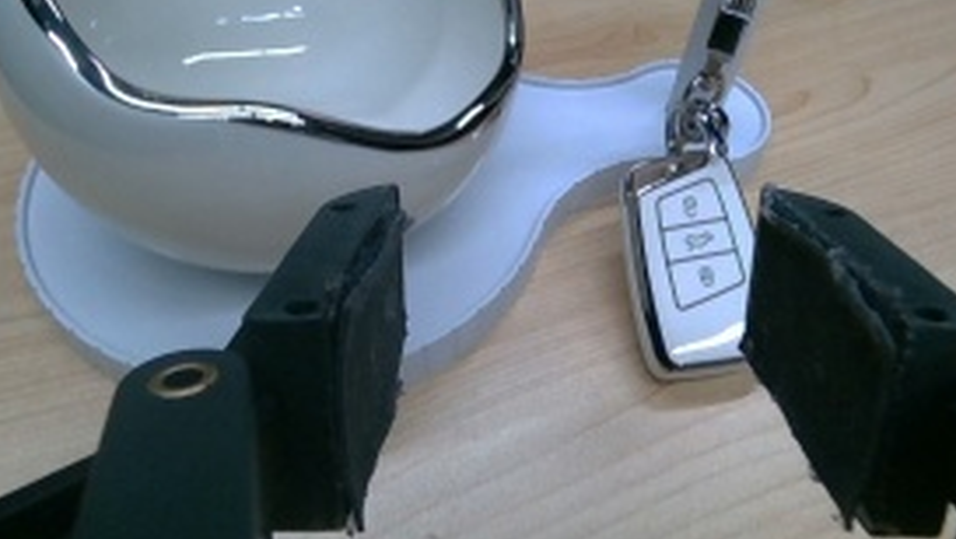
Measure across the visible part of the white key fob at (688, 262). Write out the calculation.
Real span ≈ 6.7 cm
Opposite edges: (688, 155), (688, 376)
Span in the image = 376 - 155 = 221 px
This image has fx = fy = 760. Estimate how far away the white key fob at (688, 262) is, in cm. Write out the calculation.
Depth = focal length · real span / span in the image = 760 · 6.7 / 221 = 23.0 cm
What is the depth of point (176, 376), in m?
0.07
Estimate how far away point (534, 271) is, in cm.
24.4
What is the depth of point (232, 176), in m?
0.16
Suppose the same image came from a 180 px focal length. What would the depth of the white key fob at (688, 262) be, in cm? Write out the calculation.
Depth = focal length · real span / span in the image = 180 · 6.7 / 221 = 5.5 cm
